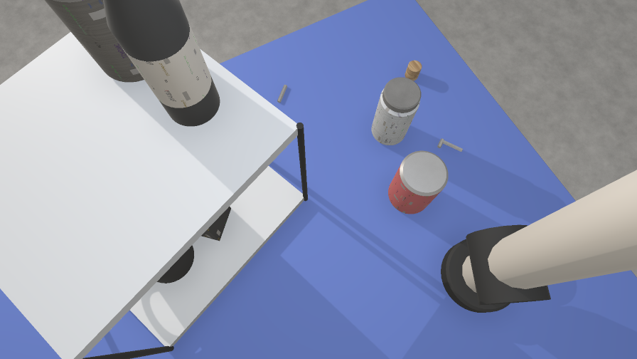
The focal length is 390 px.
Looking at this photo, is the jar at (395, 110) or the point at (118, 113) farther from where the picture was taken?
the jar at (395, 110)
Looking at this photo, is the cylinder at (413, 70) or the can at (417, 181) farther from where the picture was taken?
the cylinder
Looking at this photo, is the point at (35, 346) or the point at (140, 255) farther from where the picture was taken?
the point at (35, 346)
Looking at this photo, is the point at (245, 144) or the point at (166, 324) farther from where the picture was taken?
the point at (166, 324)
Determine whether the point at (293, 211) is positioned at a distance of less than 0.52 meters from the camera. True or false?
false
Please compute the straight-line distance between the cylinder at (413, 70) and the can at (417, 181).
About 0.269 meters.
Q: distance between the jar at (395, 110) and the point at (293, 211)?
Estimated: 0.240 meters.
